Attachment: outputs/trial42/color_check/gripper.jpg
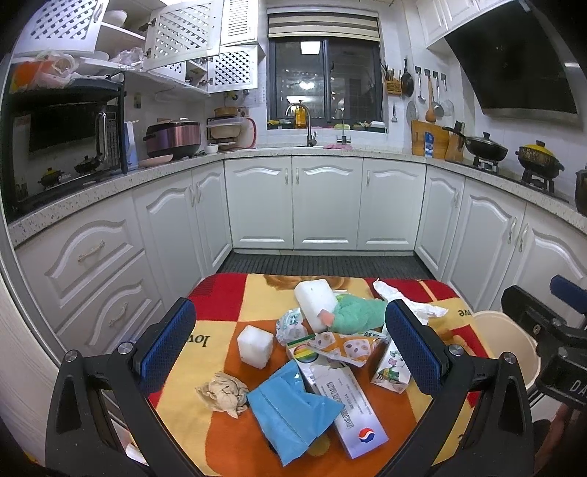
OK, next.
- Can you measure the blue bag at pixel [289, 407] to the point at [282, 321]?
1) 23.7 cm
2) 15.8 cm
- 2
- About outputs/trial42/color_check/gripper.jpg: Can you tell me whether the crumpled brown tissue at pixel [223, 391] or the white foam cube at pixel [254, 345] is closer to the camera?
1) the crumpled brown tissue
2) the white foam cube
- 1
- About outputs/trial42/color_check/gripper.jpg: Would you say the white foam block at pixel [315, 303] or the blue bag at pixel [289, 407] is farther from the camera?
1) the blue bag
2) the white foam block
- 2
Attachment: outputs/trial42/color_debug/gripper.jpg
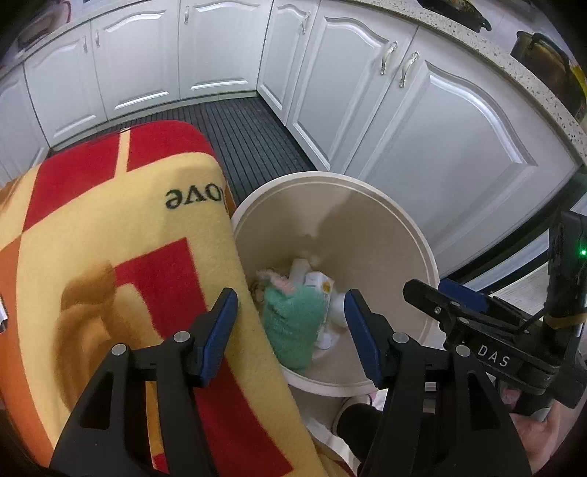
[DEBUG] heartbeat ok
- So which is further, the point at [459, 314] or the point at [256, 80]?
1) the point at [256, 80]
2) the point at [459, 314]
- 1
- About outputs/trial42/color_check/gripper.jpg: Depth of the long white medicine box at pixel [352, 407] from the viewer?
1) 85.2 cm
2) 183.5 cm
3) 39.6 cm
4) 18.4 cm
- 4
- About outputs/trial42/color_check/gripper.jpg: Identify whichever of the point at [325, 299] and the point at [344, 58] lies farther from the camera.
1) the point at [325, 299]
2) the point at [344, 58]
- 2
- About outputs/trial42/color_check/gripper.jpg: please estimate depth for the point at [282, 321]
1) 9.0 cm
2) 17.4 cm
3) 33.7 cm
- 3
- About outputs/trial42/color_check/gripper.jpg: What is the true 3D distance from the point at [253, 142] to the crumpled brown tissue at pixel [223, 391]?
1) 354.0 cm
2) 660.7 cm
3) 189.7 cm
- 3
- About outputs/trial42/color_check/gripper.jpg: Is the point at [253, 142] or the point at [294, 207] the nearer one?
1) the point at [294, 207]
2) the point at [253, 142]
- 1
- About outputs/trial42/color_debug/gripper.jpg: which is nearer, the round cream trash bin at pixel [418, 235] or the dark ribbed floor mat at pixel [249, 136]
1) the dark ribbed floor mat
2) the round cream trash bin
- 2
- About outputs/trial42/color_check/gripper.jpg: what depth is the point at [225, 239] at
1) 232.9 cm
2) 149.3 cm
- 2
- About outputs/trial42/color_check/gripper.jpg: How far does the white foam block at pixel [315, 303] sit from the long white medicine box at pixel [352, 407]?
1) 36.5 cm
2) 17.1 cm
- 2
